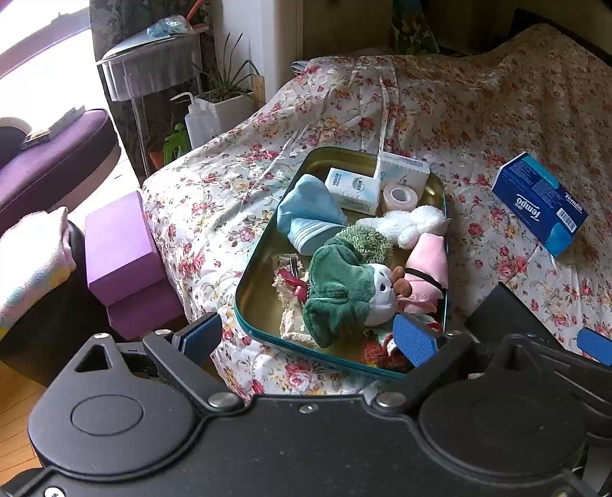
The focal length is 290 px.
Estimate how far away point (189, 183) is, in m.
0.412
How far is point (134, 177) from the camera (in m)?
1.046
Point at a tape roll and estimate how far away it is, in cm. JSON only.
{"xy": [397, 195], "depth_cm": 36.8}
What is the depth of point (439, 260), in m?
0.266
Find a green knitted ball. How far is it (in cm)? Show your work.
Location: (367, 240)
Endpoints: (346, 228), (389, 260)
Span in the image = √((389 - 346)² + (260 - 228)²) = 54 px
Actual span ≈ 5.5 cm
Distance = focal length · actual span / span in the image = 290 · 5.5 / 54 = 29.5 cm
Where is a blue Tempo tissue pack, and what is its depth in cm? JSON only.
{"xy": [539, 202], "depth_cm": 30.8}
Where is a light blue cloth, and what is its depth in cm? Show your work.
Location: (306, 213)
Endpoints: (285, 236), (330, 195)
Span in the image = √((330 - 285)² + (236 - 195)²) = 61 px
Actual span ≈ 7.0 cm
Distance = focal length · actual span / span in the image = 290 · 7.0 / 61 = 33.3 cm
